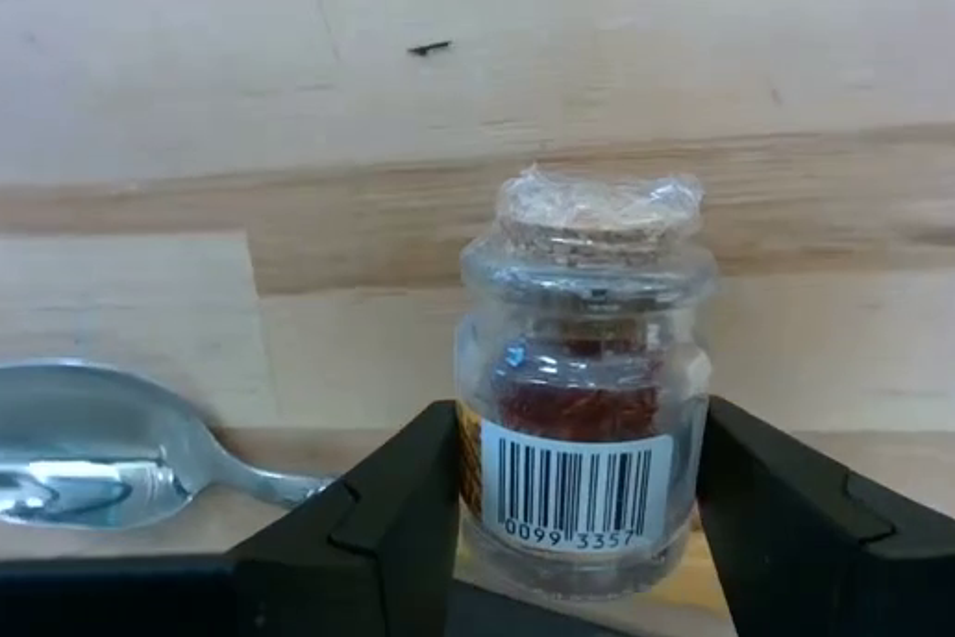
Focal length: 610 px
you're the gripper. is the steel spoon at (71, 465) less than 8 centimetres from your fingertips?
Nope.
